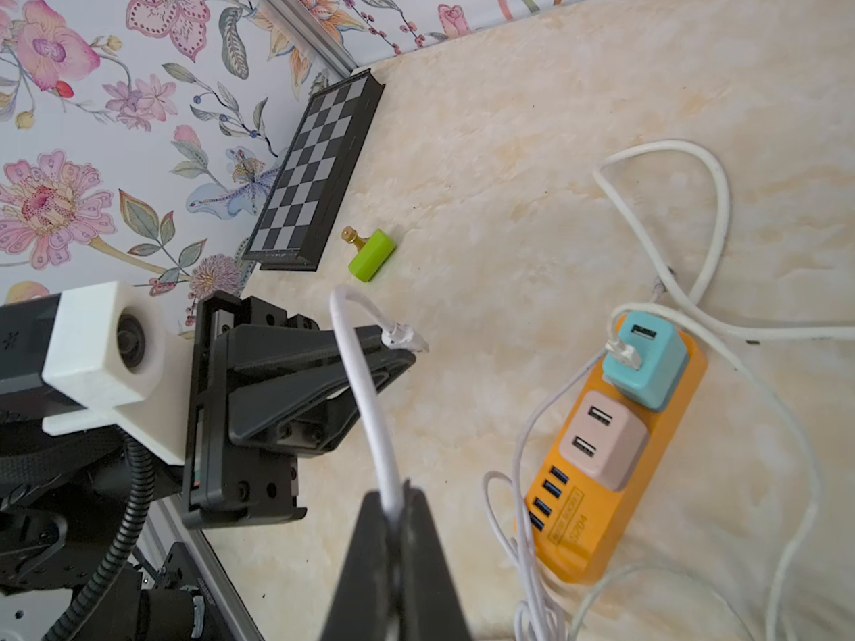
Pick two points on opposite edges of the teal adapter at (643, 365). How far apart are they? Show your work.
Physical size: about 4.5 cm
Edge pixels: (628, 397), (666, 320)
Apparent size = sqrt((666 - 628)^2 + (397 - 320)^2) = 86 px
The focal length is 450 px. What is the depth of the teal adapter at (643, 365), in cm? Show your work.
Distance = focal length * physical size / apparent size = 450 * 4.5 / 86 = 23.5 cm
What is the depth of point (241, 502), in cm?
18.1
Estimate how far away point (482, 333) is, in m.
0.41
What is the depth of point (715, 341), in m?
0.29
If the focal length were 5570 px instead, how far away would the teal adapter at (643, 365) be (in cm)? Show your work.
Distance = focal length * physical size / apparent size = 5570 * 4.5 / 86 = 291.5 cm
